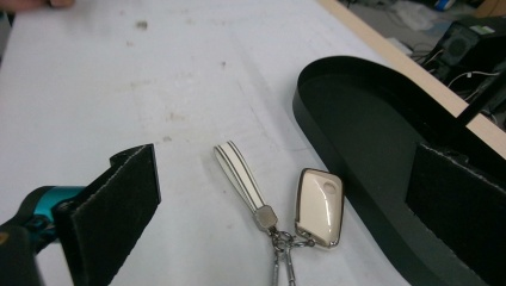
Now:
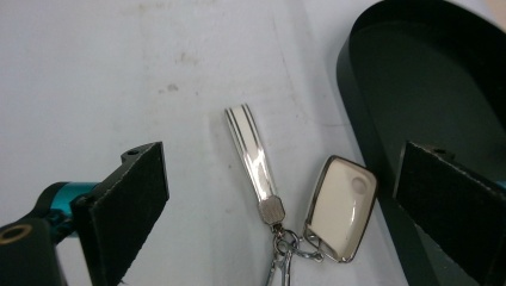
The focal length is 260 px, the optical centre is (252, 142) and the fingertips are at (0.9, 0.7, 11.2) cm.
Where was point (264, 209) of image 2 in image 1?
[260, 216]
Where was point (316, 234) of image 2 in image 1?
[305, 229]
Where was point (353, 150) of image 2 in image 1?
[319, 165]
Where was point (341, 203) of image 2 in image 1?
[319, 202]
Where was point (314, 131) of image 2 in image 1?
[286, 156]
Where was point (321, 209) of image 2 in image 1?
[305, 209]
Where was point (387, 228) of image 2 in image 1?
[360, 219]
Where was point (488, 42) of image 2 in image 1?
[394, 80]
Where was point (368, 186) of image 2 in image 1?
[336, 187]
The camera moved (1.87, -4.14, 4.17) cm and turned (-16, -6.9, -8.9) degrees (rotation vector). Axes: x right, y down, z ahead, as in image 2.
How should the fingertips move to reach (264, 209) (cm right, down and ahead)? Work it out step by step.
Match in image 1: (260, 216)
Lens distortion: small
Corrected for the turn = (260, 216) rotated by (16, 6.9, 8.9) degrees = (285, 145)
Parallax in y = 145 - 209 = -64 px
Pixels from centre = 145 - 142 = 3 px
Depth = (focal length * move down - pixels from centre * move ahead) / parallax = (260 * (-4.14) - 3 * 4.17) / (-64) = (-1076.4 - 12.51) / (-64) = -1088.91 / (-64) = 17.0 cm
Right of the camera = (x - centre x) * depth / focal length = (264 - 252) * 17.0 / 260 = 0.8 cm
Down from the camera = (y - centre y) * depth / focal length = (209 - 142) * 17.0 / 260 = 4.4 cm
Offset = (right, down, depth) - fingertips = (0.8, 4.4, 17.0) - (0.9, 0.7, 11.2) = (-0.1, 3.7, 5.8) cm
Between the fingers? no
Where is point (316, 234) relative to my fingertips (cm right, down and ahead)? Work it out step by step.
Match in image 1: (305, 229)
Lens distortion: small
Corrected for the turn = (305, 229) rotated by (16, 6.9, 8.9) degrees = (326, 164)
Parallax in y = 164 - 234 = -70 px
Pixels from centre = 164 - 142 = 22 px
Depth = (focal length * move down - pixels from centre * move ahead) / parallax = (260 * (-4.14) - 22 * 4.17) / (-70) = (-1076.4 - 91.74) / (-70) = -1168.14 / (-70) = 16.7 cm
Right of the camera = (x - centre x) * depth / focal length = (316 - 252) * 16.7 / 260 = 4.1 cm
Down from the camera = (y - centre y) * depth / focal length = (234 - 142) * 16.7 / 260 = 5.9 cm
Offset = (right, down, depth) - fingertips = (4.1, 5.9, 16.7) - (0.9, 0.7, 11.2) = (3.2, 5.2, 5.5) cm
Between the fingers? no
